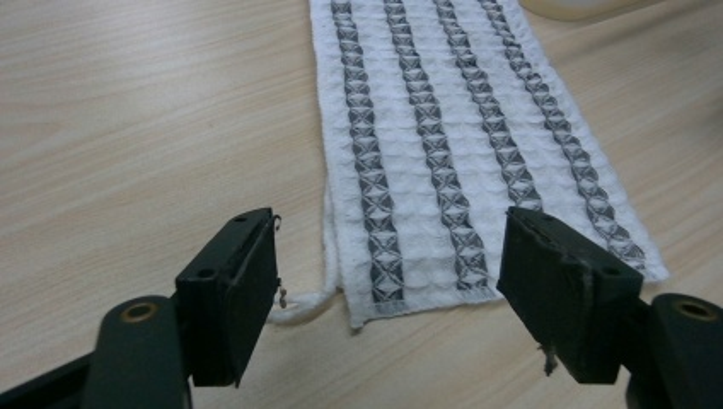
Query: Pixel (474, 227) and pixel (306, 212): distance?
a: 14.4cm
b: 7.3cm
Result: b
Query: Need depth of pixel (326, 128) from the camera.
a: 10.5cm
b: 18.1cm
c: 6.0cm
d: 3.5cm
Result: b
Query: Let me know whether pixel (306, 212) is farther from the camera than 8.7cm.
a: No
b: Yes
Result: b
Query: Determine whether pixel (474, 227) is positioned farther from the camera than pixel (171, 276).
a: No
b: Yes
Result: b
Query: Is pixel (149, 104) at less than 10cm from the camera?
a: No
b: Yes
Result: a
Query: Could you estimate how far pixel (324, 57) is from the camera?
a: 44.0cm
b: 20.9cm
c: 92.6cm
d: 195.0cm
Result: b
